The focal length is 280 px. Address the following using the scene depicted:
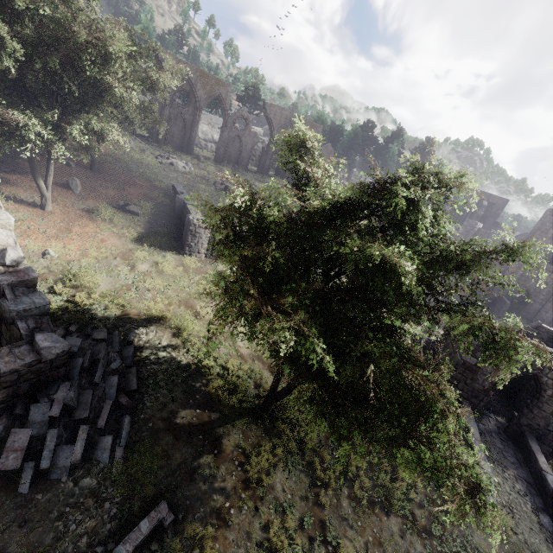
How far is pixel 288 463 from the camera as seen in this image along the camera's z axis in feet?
31.3

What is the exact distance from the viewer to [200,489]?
775 cm

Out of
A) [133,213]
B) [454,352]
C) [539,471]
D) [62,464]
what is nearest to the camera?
[62,464]

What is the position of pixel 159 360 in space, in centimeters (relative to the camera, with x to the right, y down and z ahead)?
(-450, 323, 1062)

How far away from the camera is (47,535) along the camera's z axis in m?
6.14

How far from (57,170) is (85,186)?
217 cm

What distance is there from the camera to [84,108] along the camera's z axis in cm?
1309

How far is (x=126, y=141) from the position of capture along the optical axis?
14.0m

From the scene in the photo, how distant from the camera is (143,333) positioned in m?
11.4

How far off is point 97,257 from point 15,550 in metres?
11.2

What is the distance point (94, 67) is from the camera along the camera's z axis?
11.9 metres

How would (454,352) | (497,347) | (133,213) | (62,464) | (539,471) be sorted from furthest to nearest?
(133,213)
(454,352)
(539,471)
(62,464)
(497,347)

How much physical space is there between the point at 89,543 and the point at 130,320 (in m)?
7.18

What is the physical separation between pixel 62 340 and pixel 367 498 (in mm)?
10894

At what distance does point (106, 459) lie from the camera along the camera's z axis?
7594 millimetres

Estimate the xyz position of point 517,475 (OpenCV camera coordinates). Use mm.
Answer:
(11035, 9133, 12680)

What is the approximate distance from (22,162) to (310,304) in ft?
72.3

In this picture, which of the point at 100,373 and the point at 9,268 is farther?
the point at 100,373

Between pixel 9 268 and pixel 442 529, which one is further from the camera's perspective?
pixel 442 529

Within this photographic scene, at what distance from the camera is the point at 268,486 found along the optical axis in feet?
28.0

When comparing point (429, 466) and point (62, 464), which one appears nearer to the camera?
point (429, 466)

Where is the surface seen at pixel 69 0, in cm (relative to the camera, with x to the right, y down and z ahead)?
(-1186, -1583, 1585)

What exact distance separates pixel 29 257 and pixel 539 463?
25.0 metres
